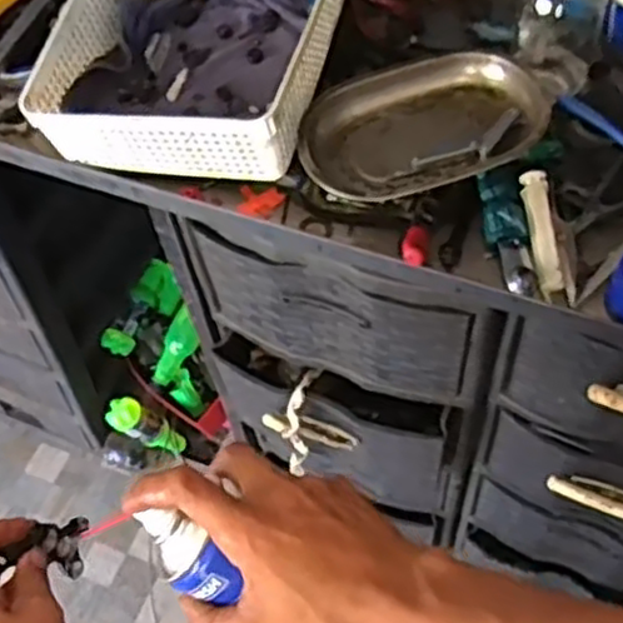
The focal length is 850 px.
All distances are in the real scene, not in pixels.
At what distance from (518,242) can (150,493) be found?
1.394 ft

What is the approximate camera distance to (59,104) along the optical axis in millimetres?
820

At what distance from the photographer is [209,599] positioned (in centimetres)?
45.6

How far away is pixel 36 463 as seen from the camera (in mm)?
1579

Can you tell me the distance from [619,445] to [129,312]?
90.5 centimetres

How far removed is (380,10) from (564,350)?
0.408m

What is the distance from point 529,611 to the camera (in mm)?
406

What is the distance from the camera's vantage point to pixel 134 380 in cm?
148.7

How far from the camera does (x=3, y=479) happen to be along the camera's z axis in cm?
155.8

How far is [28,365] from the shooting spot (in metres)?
1.394

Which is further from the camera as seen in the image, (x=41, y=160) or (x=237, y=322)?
(x=237, y=322)

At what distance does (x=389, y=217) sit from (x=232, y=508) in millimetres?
407

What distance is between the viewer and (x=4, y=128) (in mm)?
871

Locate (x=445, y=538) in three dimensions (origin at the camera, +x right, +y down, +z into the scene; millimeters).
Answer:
(208, 351, 1294)

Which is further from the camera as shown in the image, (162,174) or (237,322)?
(237,322)

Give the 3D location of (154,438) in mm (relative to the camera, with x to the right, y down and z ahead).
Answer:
(-277, 225, 1507)

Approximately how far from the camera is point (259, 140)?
729 mm

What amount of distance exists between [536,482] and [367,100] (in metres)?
0.519

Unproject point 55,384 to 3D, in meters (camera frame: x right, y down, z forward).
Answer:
(-0.415, 0.120, 1.397)

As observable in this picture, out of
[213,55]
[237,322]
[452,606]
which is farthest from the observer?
[237,322]

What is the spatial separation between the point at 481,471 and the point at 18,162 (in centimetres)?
66.5

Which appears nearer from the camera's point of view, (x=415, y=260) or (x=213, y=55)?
(x=415, y=260)

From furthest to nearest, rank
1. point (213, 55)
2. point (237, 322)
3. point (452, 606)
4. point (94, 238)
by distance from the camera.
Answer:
point (94, 238) > point (237, 322) > point (213, 55) > point (452, 606)
